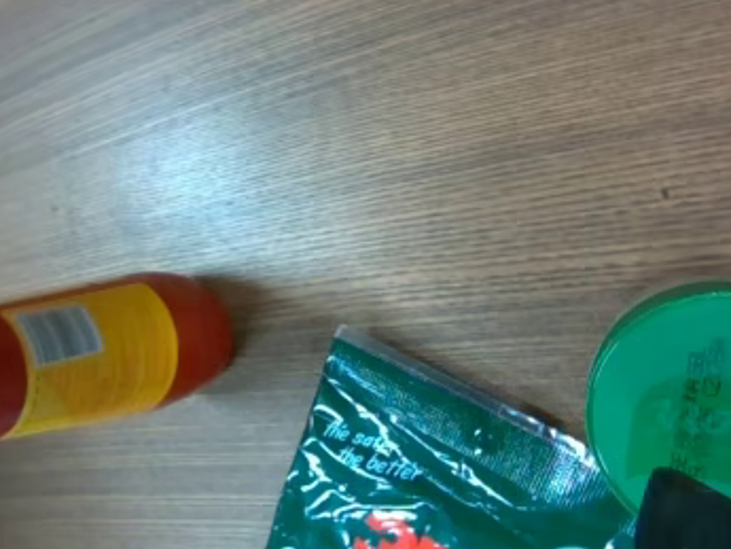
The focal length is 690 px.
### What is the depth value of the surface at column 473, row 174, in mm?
The depth is 279 millimeters.

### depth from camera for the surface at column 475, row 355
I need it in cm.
Looks like 28.2 centimeters.

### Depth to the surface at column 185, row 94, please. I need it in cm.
That's 33.1 centimeters.

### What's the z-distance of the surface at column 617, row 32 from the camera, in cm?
Maybe 25.7 centimeters.

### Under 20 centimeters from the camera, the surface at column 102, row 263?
no

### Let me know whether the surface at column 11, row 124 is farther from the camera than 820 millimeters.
no

